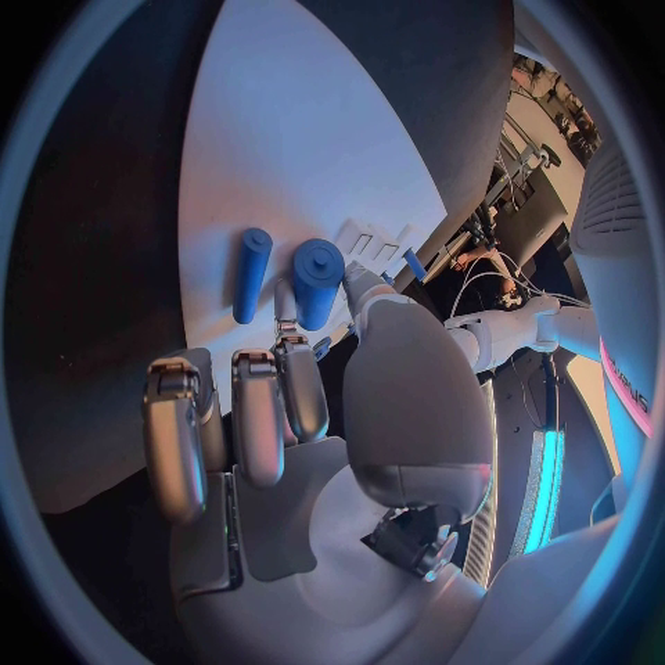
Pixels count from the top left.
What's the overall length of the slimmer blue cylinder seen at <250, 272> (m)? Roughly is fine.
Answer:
0.05
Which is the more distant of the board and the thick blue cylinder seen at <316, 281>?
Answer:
thick blue cylinder
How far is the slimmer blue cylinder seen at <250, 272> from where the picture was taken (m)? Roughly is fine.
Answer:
0.08
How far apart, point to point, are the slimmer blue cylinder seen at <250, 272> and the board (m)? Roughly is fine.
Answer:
0.06
